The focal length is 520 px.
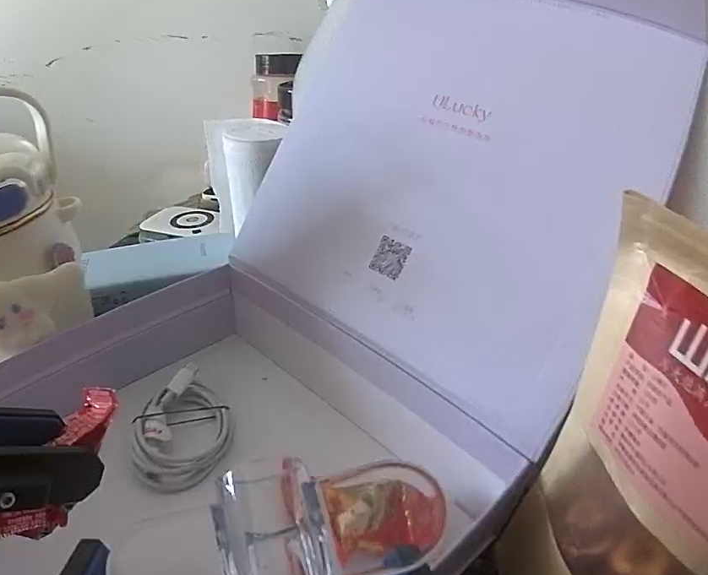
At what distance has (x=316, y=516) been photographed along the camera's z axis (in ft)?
0.331

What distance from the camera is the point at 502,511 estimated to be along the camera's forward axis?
20.1 cm

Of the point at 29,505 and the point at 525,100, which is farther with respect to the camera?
the point at 525,100

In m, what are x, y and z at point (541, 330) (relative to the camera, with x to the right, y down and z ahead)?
(0.082, 0.015, 0.216)

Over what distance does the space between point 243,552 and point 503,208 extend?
7.56 inches

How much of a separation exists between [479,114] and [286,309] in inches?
6.06

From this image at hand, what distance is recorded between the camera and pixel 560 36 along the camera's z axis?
9.23 inches

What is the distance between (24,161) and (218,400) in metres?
0.178

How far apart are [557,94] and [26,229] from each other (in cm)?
28.2

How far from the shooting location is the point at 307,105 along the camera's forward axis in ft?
1.041

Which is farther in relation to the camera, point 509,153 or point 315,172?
point 315,172

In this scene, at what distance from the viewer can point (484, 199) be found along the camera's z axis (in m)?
0.242

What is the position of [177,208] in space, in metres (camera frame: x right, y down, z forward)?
(-0.172, -0.084, 0.502)

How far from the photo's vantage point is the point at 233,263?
1.076ft

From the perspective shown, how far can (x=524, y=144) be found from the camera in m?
0.236

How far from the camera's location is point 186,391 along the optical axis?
0.935 feet

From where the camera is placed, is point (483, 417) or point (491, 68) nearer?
point (483, 417)
